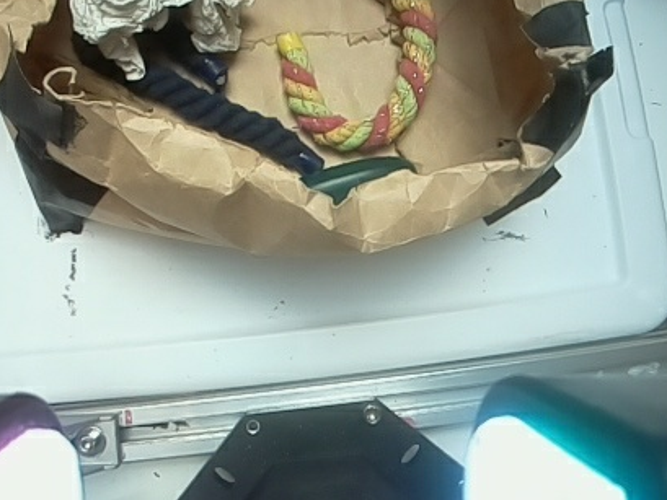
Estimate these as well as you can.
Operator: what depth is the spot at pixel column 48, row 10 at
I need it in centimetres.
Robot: 19.4 cm
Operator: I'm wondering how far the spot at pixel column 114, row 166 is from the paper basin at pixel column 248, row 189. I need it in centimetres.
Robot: 5.0 cm
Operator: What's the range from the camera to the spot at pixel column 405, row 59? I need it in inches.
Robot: 11.6 in
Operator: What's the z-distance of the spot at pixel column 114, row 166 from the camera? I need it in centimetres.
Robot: 18.4 cm
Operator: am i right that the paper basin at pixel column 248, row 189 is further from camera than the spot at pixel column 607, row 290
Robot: no
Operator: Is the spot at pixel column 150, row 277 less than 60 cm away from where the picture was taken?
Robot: yes
